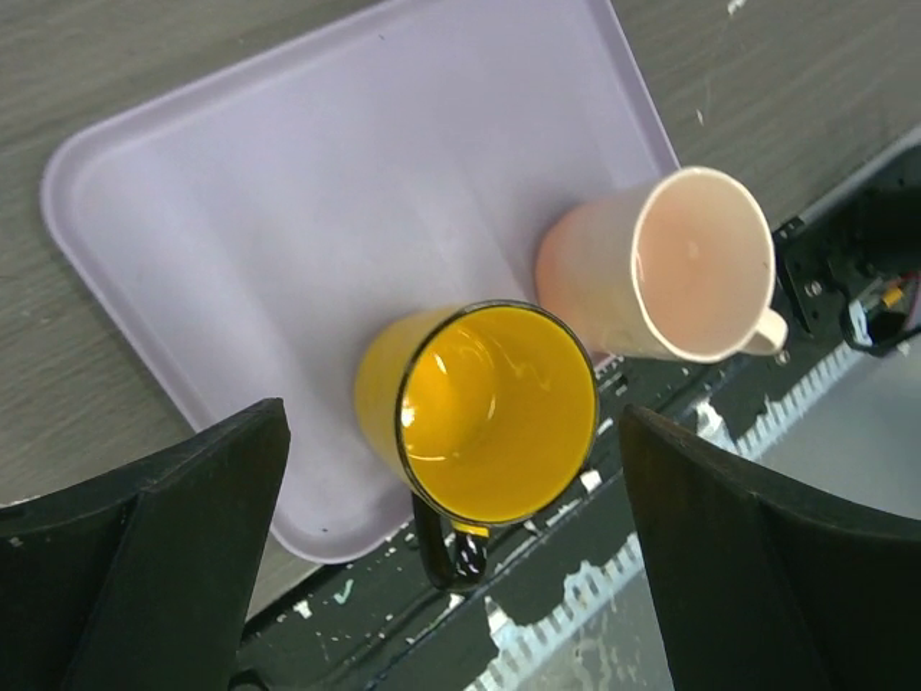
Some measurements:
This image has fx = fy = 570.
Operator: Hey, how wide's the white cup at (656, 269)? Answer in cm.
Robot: Around 7.8 centimetres
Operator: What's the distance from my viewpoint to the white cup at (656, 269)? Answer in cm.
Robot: Around 31.9 centimetres
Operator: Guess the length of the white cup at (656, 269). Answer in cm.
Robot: Around 11.6 centimetres
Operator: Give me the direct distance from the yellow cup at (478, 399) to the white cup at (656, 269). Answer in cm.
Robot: Around 12.7 centimetres
